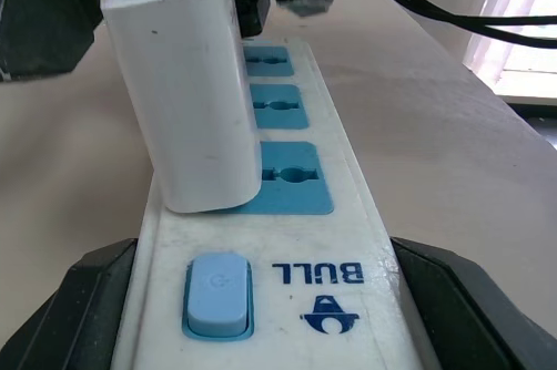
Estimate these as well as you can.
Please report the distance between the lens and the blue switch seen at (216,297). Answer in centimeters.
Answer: 8 centimeters.
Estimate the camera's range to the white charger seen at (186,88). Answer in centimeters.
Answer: 8 centimeters.
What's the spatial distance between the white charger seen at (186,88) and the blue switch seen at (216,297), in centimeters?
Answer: 4 centimeters.
